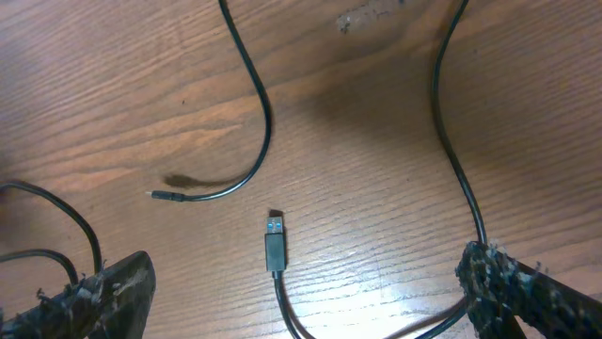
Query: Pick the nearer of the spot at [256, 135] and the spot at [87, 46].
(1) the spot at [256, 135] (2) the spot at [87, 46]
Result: 1
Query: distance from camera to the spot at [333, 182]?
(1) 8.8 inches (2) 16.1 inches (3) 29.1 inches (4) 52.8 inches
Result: 1
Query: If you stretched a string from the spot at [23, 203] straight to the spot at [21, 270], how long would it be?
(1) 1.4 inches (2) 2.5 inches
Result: 2
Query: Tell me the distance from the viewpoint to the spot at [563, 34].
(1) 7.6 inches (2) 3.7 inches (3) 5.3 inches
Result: 1
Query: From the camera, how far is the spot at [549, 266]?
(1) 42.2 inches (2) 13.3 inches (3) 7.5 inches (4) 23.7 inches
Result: 3
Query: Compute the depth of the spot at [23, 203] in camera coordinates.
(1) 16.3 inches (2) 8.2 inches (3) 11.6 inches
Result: 3
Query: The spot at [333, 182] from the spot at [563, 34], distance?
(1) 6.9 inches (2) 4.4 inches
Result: 1
